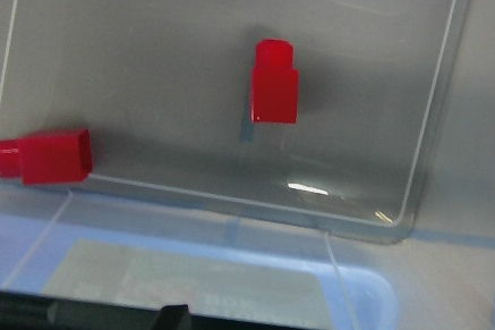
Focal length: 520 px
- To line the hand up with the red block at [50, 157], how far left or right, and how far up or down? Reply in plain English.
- Depth aside, aligning with the red block at [50, 157] needs a move of 7.2 in left and 0.6 in up.
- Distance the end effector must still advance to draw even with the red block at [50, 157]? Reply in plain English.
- Only counting the approach direction, the red block at [50, 157] is forward of the fingertip plane by 7.3 in.
